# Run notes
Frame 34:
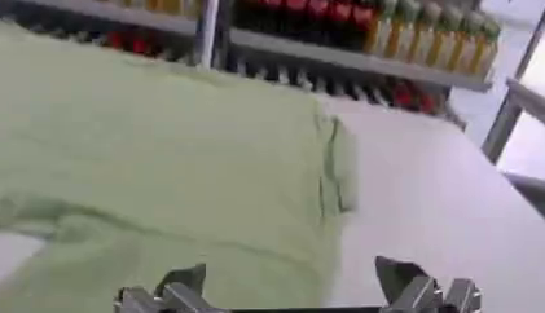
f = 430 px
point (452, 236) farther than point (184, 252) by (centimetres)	9.0
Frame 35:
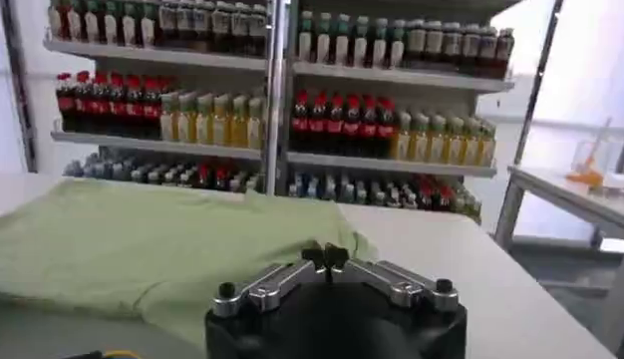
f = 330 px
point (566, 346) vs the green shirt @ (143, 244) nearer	point (566, 346)
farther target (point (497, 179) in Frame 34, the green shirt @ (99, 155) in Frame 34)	point (497, 179) in Frame 34
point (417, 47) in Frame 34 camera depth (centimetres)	141.0
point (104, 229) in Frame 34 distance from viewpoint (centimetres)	32.5
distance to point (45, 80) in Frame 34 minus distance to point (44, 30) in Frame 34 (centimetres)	-93.8
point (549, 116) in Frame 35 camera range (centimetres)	195.6
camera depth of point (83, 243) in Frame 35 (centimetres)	46.4
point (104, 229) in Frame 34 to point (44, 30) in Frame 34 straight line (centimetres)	142.2
